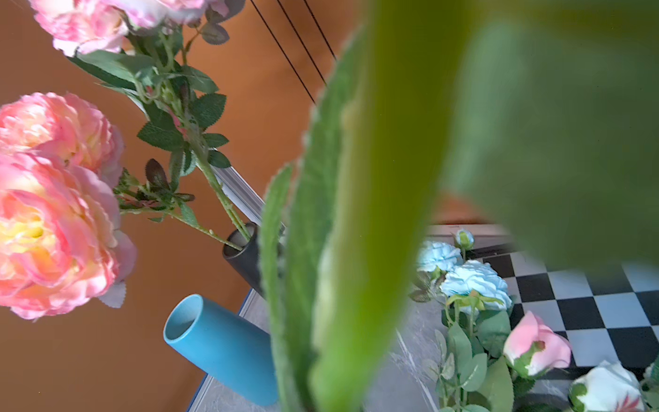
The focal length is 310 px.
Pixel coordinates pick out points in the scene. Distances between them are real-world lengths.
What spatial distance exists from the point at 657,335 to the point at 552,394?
0.115 meters

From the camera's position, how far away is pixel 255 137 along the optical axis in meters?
0.638

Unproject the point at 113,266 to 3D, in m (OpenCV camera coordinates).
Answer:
(-0.112, 0.029, 0.163)

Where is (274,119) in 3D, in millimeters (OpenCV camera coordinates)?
(-100, -147, 573)

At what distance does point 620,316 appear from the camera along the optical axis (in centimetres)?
33.6

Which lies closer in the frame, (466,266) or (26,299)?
(26,299)

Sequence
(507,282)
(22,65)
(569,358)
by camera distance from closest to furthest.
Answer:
(569,358) < (507,282) < (22,65)

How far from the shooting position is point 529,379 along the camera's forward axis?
0.331m

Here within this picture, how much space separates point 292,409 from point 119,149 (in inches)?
8.34

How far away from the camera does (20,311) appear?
0.155 m

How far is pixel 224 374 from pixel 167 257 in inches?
12.21

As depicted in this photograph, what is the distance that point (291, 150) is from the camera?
2.042 ft

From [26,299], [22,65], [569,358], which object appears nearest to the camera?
[26,299]

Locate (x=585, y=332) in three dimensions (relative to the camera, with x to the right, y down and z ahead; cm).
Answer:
(27.9, 12.8, 34.3)

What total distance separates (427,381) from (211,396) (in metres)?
0.425

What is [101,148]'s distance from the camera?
20.6cm

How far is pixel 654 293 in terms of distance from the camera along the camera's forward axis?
0.335 meters

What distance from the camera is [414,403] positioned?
421 millimetres

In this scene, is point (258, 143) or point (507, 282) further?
point (258, 143)

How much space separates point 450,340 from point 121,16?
0.406 meters

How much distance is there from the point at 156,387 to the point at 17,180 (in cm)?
64.1

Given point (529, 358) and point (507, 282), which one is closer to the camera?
point (529, 358)

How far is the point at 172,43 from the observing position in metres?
0.219
